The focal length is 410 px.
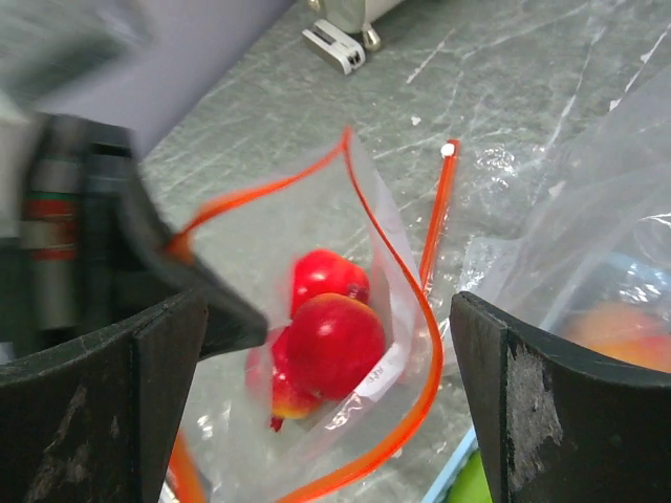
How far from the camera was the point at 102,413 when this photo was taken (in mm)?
82

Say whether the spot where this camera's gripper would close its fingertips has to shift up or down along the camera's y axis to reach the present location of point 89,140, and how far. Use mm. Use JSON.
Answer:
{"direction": "up", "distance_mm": 54}

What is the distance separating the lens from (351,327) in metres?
0.29

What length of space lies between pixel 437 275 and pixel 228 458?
0.26 meters

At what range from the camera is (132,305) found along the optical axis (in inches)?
6.29

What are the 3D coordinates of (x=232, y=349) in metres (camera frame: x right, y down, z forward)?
(-0.056, 0.051, 0.207)

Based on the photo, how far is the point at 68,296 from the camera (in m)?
0.13

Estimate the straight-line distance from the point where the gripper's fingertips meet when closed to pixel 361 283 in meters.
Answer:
0.20

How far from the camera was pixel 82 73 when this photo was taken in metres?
0.10

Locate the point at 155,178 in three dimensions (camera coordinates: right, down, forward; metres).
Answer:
(-0.262, -0.097, 0.572)

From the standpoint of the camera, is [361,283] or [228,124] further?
[228,124]

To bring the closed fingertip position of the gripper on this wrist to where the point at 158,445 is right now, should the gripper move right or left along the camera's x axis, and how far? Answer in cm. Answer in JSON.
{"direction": "left", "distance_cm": 4.6}

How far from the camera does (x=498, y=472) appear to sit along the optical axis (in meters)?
0.11

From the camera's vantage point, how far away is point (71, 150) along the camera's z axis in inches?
5.19

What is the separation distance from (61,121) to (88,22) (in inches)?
2.75

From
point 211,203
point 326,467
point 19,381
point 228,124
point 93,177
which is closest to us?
point 19,381

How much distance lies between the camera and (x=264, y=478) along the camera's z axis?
36.1cm

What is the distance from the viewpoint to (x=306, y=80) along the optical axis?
574 mm

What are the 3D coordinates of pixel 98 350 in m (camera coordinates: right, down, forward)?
(-0.051, 0.021, 0.085)

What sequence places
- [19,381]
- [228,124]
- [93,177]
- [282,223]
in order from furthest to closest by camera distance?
[228,124], [282,223], [93,177], [19,381]

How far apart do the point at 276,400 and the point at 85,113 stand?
46.6 centimetres

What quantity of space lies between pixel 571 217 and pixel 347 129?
273 mm

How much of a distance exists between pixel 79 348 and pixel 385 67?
1.761 ft

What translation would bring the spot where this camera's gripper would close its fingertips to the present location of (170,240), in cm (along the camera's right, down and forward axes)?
(-7.0, -2.0, 2.4)

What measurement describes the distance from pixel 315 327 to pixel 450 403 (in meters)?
0.15

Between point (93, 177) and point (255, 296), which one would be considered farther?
point (255, 296)

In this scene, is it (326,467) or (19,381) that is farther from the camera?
(326,467)
